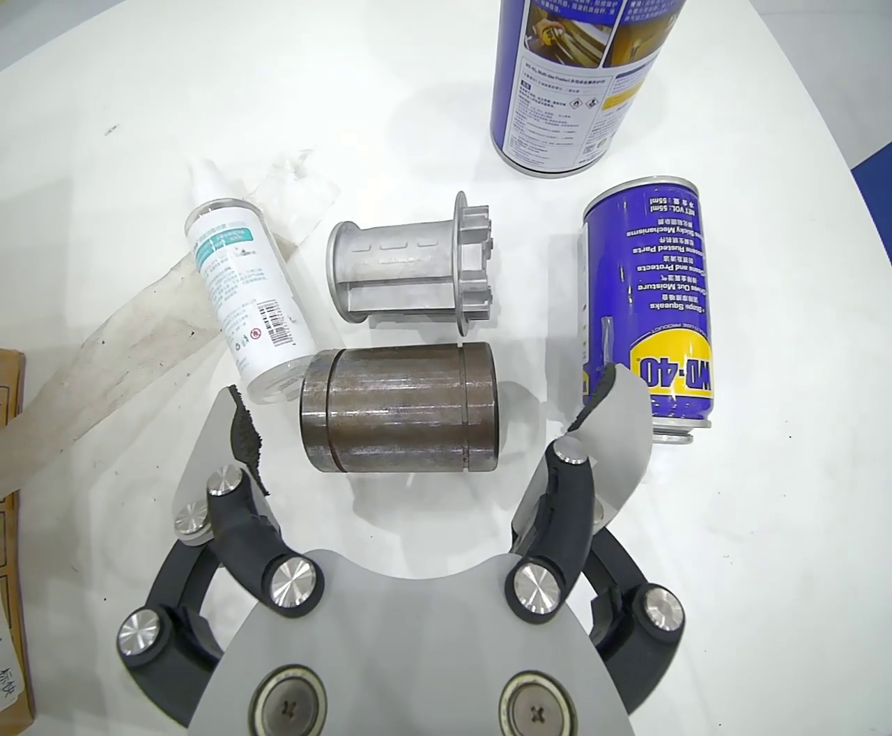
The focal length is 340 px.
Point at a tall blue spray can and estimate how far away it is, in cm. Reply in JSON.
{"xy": [559, 85], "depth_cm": 12.0}
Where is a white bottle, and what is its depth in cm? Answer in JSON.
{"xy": [242, 292], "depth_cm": 14.8}
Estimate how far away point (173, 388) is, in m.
0.183
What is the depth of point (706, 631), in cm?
13.3
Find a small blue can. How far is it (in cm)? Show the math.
Pixel: (649, 307)
Endpoints: (583, 310), (708, 306)
Span in the image = √((708 − 583)² + (310 − 306)²) = 125 px
Actual span ≈ 4.3 cm
Depth = focal length × actual span ÷ span in the image = 340 × 4.3 ÷ 125 = 11.7 cm
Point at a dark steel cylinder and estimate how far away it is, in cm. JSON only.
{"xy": [398, 412], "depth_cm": 10.7}
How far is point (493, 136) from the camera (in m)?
0.175
